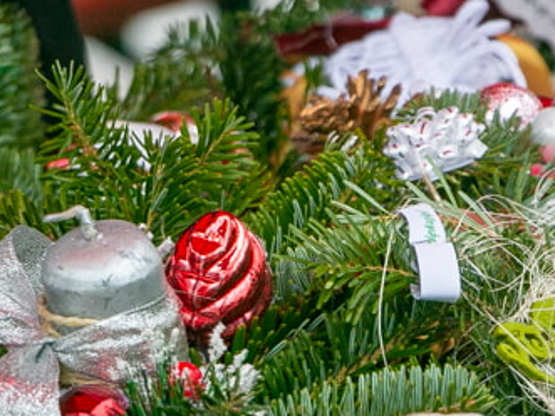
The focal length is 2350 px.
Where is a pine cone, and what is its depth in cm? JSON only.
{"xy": [344, 113], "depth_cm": 104.1}
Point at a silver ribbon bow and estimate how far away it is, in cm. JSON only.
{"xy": [14, 327], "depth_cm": 86.8}
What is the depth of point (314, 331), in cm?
93.7
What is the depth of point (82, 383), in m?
0.86
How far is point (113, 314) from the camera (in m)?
0.85
